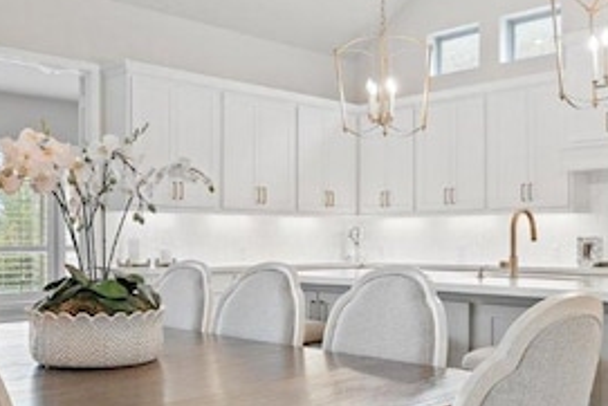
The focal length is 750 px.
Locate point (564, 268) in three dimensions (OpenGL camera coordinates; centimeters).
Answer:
(198, -50, -578)

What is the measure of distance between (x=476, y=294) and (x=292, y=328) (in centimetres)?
116

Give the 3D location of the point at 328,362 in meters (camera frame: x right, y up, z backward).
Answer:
(0.07, -0.49, -2.27)

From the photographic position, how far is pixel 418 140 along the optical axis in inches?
276

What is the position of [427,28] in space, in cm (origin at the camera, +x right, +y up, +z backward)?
(118, 168, -734)

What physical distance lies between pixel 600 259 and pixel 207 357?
177 inches

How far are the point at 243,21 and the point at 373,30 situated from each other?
1533mm

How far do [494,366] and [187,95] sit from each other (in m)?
4.97

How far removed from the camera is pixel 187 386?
1899mm

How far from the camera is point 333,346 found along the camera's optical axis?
2.52 meters

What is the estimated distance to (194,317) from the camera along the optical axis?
314 cm

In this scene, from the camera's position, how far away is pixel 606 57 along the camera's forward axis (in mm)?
3254

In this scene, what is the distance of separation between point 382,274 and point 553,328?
4.29 feet

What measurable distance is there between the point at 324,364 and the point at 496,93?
473cm

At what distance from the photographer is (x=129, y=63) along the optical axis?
541cm

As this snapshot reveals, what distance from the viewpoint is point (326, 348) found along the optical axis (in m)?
2.52

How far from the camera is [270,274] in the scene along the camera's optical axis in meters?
2.90

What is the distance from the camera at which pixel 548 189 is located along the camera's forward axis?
6.11m
